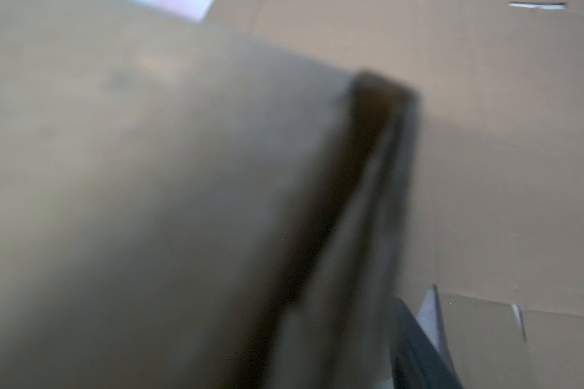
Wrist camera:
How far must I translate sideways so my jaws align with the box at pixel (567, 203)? 0.169 m right.
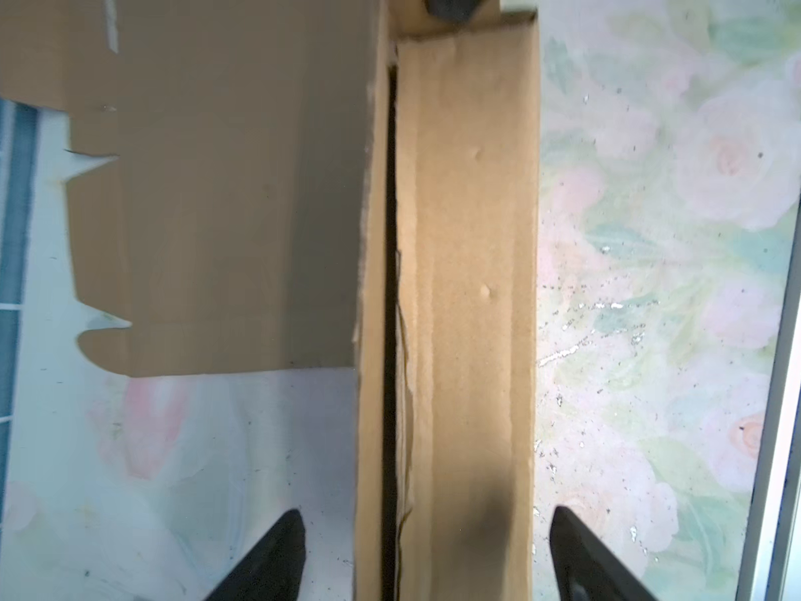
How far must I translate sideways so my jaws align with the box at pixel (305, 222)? 0.104 m left.
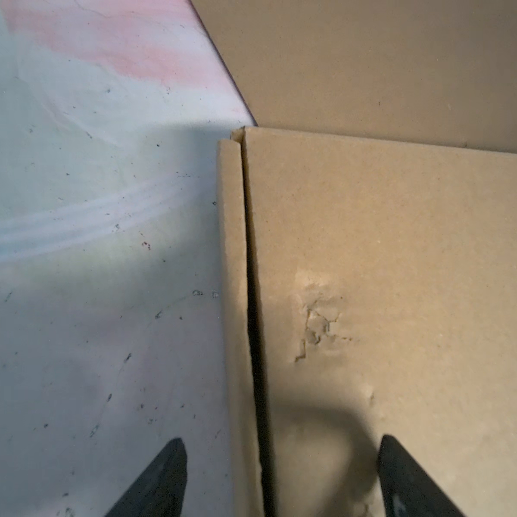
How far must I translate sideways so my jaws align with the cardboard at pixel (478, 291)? 0.089 m right.
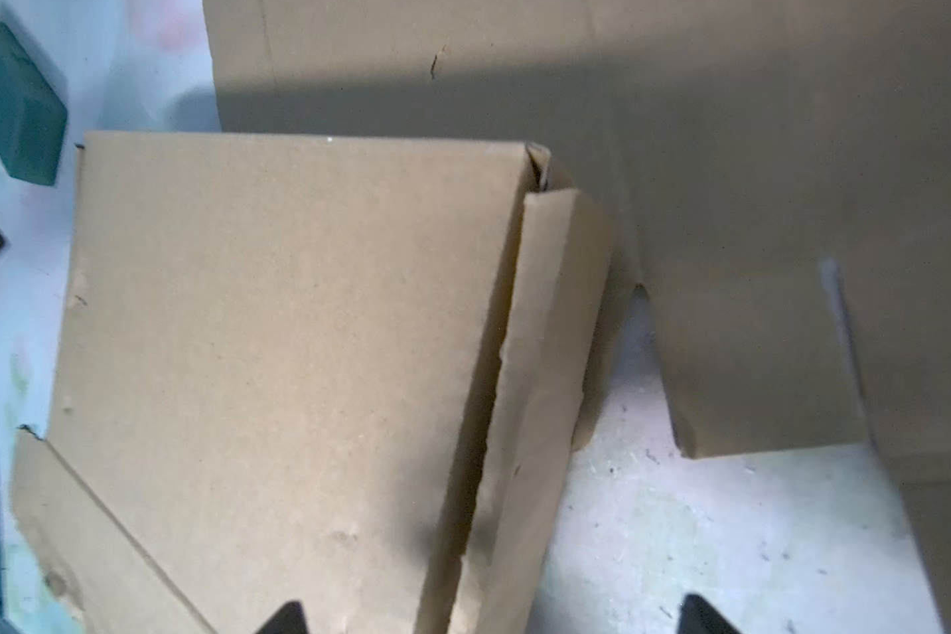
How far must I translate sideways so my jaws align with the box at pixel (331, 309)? 0.043 m left.
